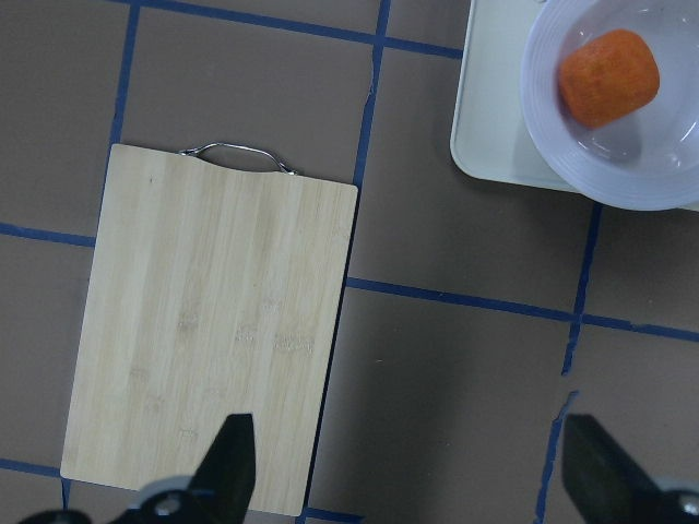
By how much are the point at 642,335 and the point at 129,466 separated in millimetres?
528

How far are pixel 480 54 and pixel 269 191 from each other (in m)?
0.245

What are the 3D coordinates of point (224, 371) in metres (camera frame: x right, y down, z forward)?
(-0.126, 0.106, 0.498)

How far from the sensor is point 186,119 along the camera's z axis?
496mm

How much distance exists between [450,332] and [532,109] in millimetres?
222

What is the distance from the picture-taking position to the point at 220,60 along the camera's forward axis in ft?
1.621

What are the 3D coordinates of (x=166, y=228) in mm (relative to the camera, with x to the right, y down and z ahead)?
(-180, -34, 491)

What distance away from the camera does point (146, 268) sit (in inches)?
19.41

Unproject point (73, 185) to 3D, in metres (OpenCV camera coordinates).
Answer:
(-0.274, -0.078, 0.498)

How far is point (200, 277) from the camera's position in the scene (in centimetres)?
49.4

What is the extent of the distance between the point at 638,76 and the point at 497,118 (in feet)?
0.402

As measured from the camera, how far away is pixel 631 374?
508 millimetres

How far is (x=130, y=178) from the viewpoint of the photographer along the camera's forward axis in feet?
1.602

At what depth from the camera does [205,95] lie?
49.5 cm

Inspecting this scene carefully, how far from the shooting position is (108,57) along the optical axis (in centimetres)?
49.3

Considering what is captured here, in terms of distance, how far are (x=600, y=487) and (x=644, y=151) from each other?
18.53 inches

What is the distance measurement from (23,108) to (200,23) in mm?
193

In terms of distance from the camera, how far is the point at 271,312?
496mm
